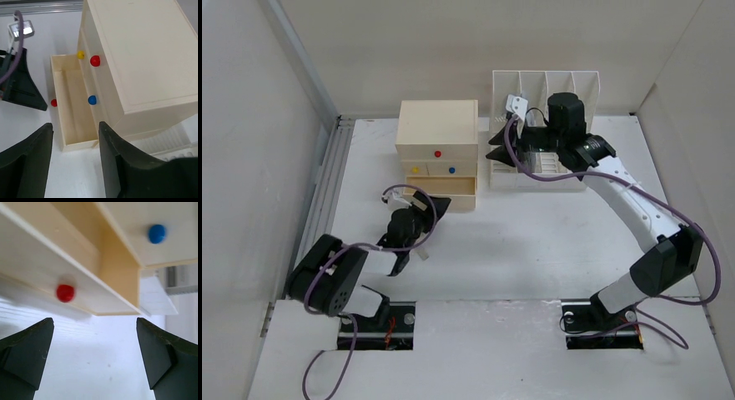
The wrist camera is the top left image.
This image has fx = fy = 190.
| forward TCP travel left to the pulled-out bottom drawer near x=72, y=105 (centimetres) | 22.7 |
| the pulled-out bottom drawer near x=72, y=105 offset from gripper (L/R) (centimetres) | left 2.0 |
